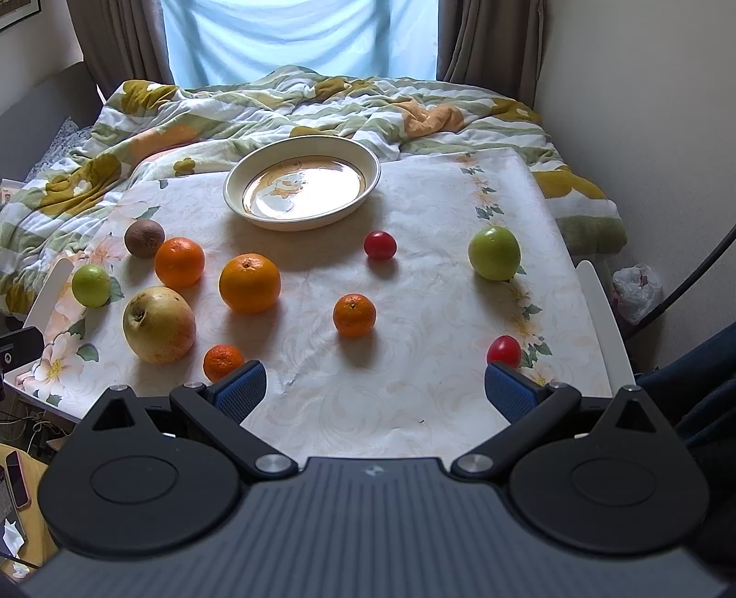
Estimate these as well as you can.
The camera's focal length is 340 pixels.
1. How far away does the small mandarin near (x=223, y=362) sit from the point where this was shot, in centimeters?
25.0 cm.
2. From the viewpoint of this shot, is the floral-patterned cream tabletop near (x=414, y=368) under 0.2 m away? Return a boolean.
false
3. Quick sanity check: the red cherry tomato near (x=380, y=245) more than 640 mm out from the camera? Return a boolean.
false
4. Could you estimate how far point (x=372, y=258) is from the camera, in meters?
About 0.350 m.
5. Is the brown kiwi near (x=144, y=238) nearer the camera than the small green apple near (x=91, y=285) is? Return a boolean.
false
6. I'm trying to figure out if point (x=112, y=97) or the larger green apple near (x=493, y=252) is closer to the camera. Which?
The larger green apple near (x=493, y=252), by the look of it.
